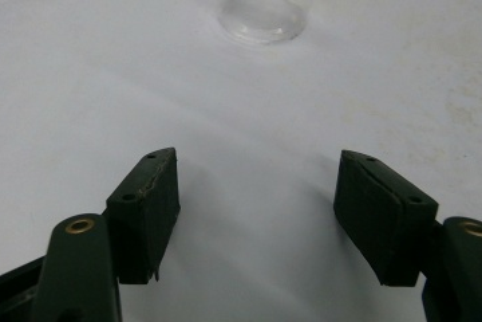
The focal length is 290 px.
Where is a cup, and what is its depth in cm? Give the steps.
Position in the image: (261, 16)
Edge pixels: (218, 22), (305, 22)
Span in the image = 305 - 218 = 87 px
Real span ≈ 4.8 cm
Depth = focal length × real span / span in the image = 290 × 4.8 / 87 = 16.0 cm
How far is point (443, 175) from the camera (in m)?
0.116
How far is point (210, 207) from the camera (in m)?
0.108
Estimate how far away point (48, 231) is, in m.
0.102
